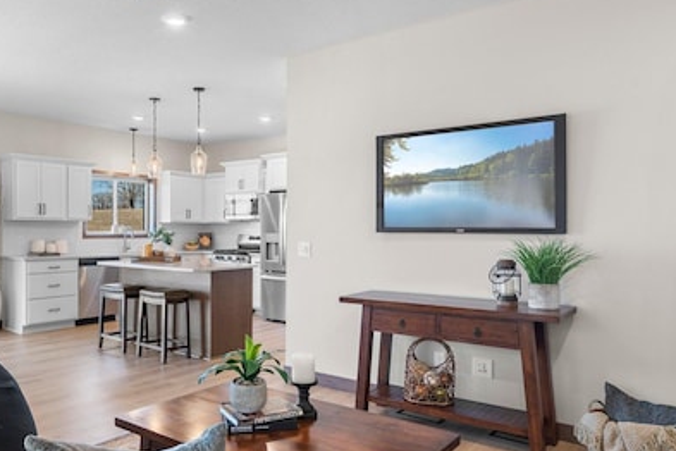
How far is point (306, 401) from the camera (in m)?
2.285
